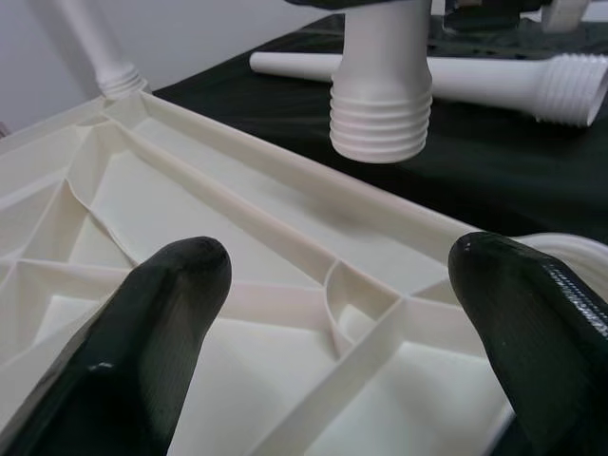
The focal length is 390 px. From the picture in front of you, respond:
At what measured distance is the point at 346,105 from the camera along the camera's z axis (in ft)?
0.579

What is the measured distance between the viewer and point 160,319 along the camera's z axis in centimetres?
6.4

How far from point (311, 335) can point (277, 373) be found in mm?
22

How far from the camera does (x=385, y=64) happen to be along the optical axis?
0.534 feet

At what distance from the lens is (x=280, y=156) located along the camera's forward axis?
0.816 feet

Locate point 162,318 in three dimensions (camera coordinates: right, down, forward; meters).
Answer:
(-0.025, 0.015, 0.064)

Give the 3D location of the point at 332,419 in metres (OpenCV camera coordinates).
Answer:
(0.008, 0.071, 0.141)

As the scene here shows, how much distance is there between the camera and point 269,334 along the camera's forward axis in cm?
18.0

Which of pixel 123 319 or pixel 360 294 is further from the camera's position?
pixel 360 294

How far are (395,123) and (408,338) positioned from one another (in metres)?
0.093

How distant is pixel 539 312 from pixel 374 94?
0.409 ft

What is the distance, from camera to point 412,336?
0.159 metres

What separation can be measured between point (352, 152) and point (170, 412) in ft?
0.456

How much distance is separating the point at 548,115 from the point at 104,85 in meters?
0.446

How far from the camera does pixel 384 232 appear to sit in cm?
20.4

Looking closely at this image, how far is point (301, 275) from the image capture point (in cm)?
19.7

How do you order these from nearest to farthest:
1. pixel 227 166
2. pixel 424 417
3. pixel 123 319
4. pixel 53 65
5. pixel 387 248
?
pixel 123 319 < pixel 424 417 < pixel 387 248 < pixel 227 166 < pixel 53 65

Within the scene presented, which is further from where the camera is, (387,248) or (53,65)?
(53,65)

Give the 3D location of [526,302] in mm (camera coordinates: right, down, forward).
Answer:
(40, 14, 71)

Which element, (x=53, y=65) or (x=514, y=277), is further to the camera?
(x=53, y=65)

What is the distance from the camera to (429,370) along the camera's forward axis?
15.0 cm

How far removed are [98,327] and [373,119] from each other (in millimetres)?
143

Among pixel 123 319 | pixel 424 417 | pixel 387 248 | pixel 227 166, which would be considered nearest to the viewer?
pixel 123 319
